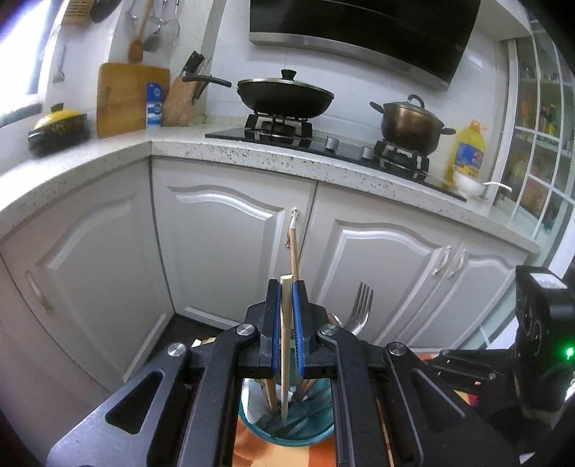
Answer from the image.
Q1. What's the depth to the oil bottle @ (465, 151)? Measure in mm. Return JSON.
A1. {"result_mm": 698}

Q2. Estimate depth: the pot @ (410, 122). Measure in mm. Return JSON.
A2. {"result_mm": 554}

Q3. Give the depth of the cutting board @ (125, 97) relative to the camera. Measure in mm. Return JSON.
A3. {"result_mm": 528}

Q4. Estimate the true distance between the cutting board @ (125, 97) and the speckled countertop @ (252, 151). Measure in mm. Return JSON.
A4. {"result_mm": 604}

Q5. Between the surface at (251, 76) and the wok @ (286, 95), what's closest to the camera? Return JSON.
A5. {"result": "wok @ (286, 95)"}

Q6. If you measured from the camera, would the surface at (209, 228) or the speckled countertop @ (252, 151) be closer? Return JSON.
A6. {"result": "speckled countertop @ (252, 151)"}

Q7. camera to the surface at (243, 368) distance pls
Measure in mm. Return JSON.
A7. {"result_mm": 66}

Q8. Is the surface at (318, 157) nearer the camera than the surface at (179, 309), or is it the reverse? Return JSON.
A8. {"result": "surface at (318, 157)"}

